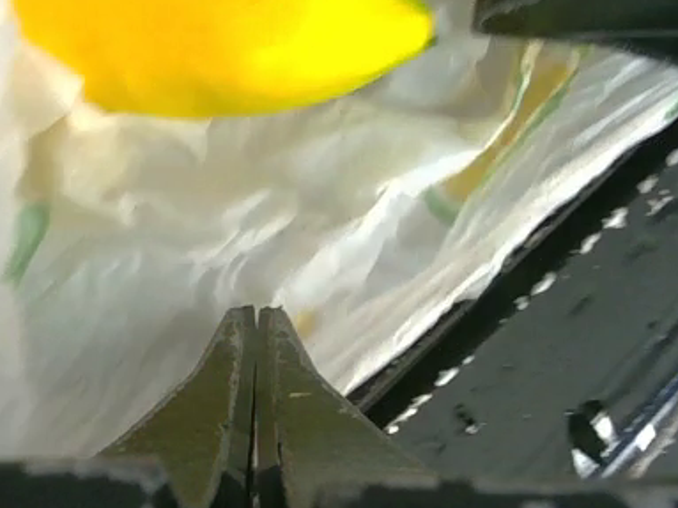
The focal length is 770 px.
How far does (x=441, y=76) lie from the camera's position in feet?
0.59

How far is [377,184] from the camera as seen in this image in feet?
0.53

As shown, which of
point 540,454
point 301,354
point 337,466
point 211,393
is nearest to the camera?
point 337,466

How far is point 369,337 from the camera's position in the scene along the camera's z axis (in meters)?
0.18

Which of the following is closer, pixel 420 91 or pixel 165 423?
pixel 165 423

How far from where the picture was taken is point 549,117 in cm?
19.3

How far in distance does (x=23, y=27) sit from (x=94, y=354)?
6.5 centimetres

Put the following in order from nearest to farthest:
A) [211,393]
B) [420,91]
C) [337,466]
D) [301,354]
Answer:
[337,466], [211,393], [301,354], [420,91]

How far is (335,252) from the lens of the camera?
156mm

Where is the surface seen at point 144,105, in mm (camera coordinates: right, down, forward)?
(-38, -29, 144)

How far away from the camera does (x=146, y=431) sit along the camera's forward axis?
88 mm

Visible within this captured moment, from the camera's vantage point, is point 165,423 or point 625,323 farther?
point 625,323

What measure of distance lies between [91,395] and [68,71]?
0.07 metres

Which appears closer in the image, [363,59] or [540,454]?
[363,59]

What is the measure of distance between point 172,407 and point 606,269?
179 millimetres

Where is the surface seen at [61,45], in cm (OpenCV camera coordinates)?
(-5.0, -3.8, 13.3)

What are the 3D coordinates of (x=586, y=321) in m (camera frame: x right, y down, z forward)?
(0.074, 0.020, 0.239)

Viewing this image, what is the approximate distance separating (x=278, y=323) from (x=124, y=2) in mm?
63

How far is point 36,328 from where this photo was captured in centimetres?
14.8

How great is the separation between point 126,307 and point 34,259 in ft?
0.07

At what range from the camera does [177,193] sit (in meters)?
0.15

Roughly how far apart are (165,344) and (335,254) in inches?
1.56

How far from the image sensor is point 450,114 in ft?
0.58
